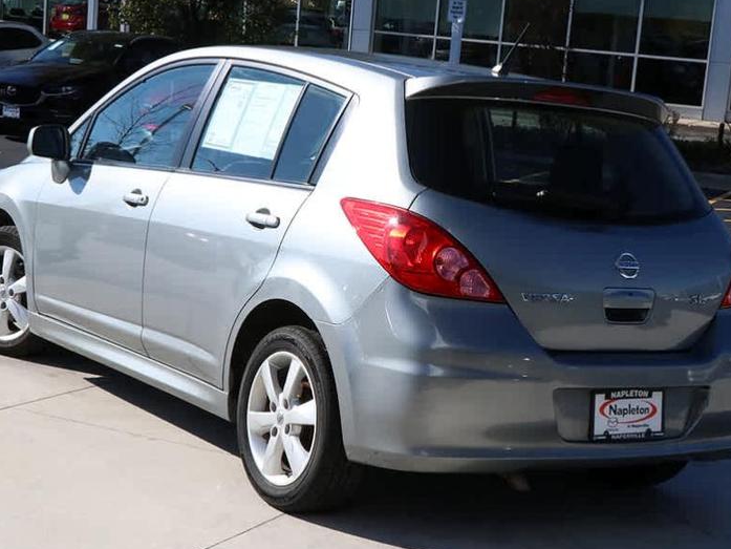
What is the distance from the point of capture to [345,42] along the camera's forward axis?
111ft

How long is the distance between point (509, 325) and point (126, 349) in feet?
6.79

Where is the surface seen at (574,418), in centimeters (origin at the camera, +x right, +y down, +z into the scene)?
(73, 50, 500)

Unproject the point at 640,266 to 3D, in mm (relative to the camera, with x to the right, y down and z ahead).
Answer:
(993, -30, 5144)

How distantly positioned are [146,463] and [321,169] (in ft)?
4.71

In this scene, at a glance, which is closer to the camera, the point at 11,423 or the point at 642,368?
the point at 642,368

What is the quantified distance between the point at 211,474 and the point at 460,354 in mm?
1421

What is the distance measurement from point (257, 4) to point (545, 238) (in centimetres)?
1883

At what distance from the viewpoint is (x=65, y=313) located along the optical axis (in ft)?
21.8

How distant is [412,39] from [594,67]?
14.6 ft

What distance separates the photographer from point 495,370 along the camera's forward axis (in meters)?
4.86

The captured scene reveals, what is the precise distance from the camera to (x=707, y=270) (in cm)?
533

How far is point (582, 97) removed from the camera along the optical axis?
5.41 meters

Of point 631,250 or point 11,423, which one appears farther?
point 11,423

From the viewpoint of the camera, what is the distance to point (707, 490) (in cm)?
619

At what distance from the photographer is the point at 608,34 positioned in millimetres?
31141

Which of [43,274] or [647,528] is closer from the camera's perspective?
[647,528]

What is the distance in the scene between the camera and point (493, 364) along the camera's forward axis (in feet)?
15.9

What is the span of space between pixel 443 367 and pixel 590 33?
27501 mm

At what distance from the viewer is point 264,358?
5.38m

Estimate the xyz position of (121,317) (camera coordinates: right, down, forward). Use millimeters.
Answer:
(-1067, 188, 6245)
